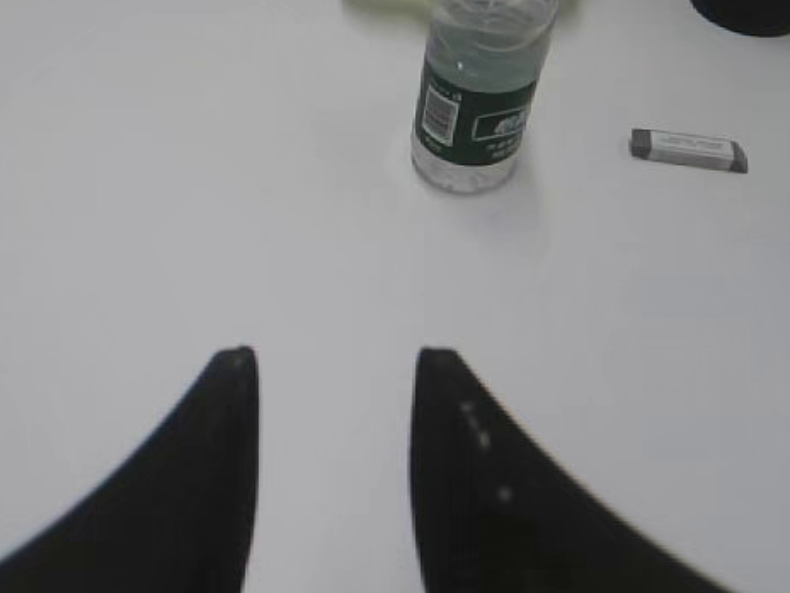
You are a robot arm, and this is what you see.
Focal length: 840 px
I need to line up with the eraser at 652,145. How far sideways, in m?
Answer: right 0.184
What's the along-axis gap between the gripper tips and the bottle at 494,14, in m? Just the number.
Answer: 0.279
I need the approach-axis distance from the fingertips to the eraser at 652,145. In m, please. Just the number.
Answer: 0.349
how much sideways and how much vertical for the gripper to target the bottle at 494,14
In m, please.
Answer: right 0.076, up 0.012
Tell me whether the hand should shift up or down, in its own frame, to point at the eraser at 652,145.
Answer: down
